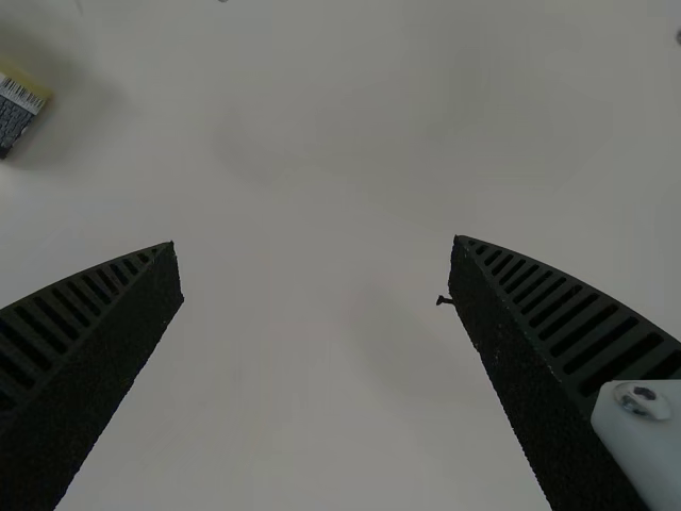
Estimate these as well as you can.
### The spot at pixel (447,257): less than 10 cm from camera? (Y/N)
N

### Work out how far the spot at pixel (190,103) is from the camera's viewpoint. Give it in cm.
24.5 cm

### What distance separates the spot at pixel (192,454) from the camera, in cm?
21.8 cm

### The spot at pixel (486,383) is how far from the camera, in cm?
22.9 cm

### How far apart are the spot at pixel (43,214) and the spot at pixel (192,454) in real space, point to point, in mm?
157 mm

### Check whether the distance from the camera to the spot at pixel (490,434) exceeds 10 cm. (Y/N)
Y

